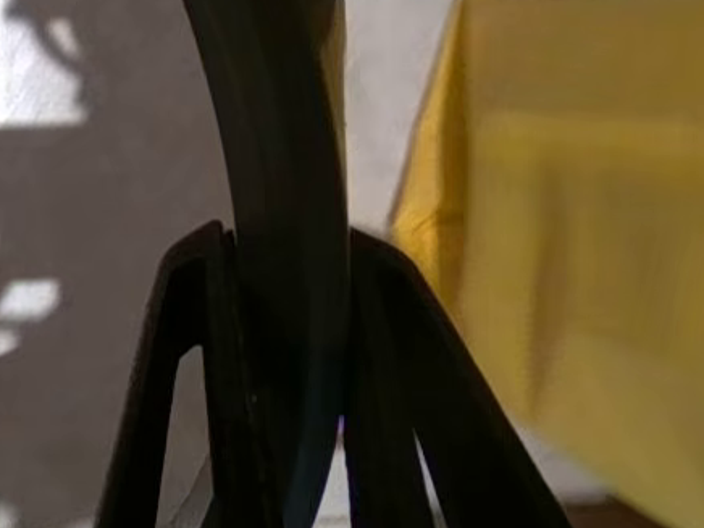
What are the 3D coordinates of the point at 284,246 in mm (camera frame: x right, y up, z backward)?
(-8, 2, -111)

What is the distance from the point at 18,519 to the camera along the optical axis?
0.404 meters

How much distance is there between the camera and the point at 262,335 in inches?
4.52

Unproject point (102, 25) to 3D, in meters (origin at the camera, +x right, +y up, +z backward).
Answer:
(-0.091, 0.086, -0.369)

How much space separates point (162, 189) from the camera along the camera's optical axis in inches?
15.30

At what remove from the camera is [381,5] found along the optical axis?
40.3cm

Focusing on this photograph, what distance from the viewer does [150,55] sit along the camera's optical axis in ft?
1.235

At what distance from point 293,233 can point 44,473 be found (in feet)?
1.072

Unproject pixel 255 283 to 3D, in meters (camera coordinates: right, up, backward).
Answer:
(-0.011, -0.002, -0.114)

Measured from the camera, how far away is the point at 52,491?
1.329 feet

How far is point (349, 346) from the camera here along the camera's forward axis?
4.43 inches

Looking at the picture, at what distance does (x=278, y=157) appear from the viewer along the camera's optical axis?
0.107 meters

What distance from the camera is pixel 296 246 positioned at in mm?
110
